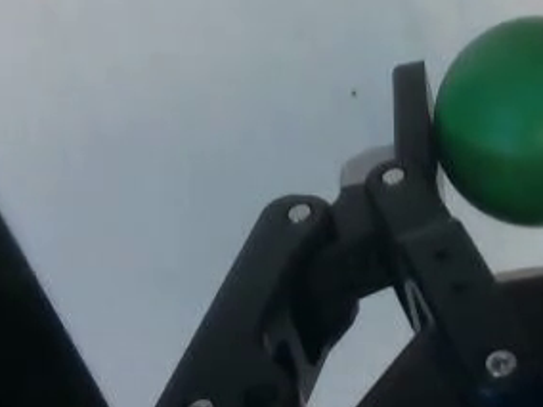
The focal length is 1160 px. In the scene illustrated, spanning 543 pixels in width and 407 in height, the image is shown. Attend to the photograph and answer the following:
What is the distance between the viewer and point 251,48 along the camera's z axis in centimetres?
46.1

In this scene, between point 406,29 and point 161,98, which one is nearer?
point 406,29

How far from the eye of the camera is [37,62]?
489 millimetres

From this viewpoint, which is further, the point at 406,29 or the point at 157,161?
the point at 157,161

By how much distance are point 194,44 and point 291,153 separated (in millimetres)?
61

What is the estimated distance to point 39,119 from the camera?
0.509 metres

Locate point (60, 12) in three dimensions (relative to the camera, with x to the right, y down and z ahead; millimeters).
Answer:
(-81, -74, 470)

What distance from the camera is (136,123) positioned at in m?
0.499

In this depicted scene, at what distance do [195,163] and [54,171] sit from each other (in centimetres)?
6.6

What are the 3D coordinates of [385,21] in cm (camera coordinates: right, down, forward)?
(4.3, -6.9, 44.0)

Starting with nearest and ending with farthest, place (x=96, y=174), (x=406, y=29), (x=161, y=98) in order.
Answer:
(x=406, y=29) < (x=161, y=98) < (x=96, y=174)

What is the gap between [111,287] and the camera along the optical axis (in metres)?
0.568

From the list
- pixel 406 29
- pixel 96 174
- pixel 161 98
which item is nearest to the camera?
pixel 406 29

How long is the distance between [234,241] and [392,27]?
138 millimetres

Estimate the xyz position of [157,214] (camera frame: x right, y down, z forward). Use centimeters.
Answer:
(-5.1, 0.5, 53.1)

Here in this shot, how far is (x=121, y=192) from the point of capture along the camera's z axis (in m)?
0.526

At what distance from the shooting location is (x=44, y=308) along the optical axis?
657 mm

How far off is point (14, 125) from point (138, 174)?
5.5cm

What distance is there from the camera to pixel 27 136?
516 millimetres

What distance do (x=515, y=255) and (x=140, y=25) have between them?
18.4 cm

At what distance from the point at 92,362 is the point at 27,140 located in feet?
0.464

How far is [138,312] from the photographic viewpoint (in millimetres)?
576

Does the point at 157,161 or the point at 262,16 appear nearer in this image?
the point at 262,16
